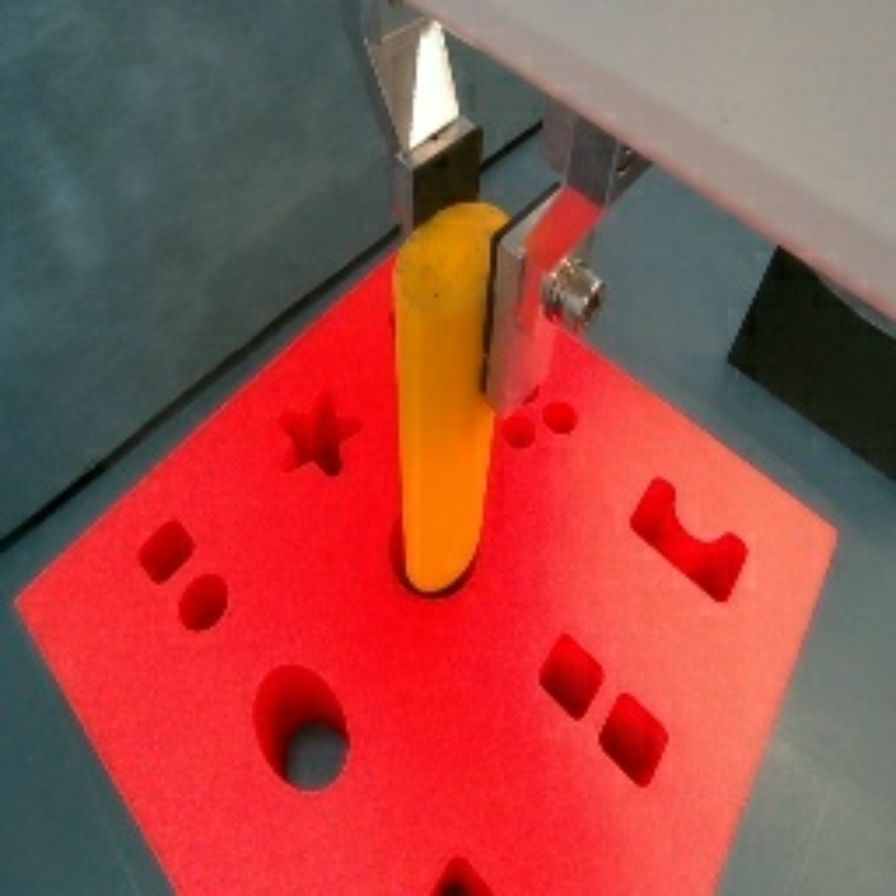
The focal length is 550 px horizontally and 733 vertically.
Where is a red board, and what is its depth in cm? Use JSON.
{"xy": [593, 712], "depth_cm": 18.6}
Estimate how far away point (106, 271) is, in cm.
28.7
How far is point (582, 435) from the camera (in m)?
0.24
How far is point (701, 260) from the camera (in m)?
0.38
